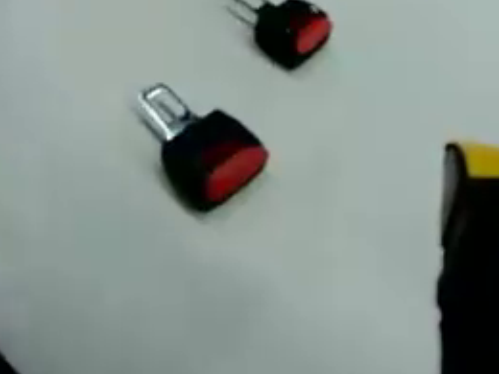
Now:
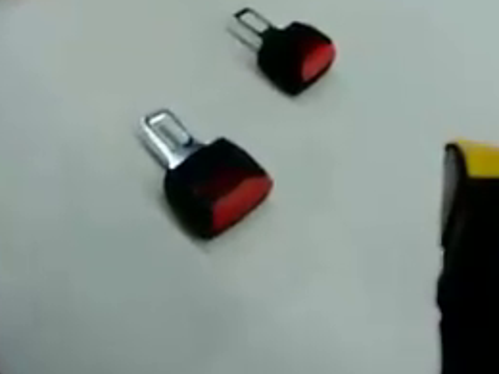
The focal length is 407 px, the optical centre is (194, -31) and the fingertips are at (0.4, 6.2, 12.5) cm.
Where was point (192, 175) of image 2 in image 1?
[189, 147]
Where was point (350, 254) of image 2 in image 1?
[349, 226]
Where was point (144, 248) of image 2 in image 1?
[142, 223]
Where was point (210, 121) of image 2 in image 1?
[205, 93]
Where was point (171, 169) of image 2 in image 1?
[168, 141]
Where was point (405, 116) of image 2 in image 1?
[404, 89]
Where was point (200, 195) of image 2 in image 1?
[197, 167]
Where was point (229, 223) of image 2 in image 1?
[226, 194]
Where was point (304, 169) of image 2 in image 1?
[302, 140]
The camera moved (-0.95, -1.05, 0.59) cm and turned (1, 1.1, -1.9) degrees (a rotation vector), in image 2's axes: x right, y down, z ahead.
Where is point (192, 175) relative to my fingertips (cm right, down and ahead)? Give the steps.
Match in image 1: (189, 147)
Lens distortion: too large to triangulate
Estimated depth ≈ 19.5 cm
Right of the camera ≈ -0.1 cm
Down from the camera ≈ 10.9 cm
Offset = (right, down, depth) − fingertips = (-0.1, 10.9, 19.5) − (0.4, 6.2, 12.5) = (-0.5, 4.7, 7.0) cm
Would closing now pinch that exact spot? no
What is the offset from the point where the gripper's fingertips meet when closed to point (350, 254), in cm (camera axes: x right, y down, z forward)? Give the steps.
Match in image 1: (349, 226)
Lens distortion: too large to triangulate
Estimated depth ≈ 18.2 cm
Right of the camera ≈ 9.1 cm
Down from the camera ≈ 16.7 cm
Offset = (right, down, depth) − fingertips = (9.1, 16.7, 18.2) − (0.4, 6.2, 12.5) = (8.7, 10.5, 5.7) cm
Would closing now pinch that exact spot? no
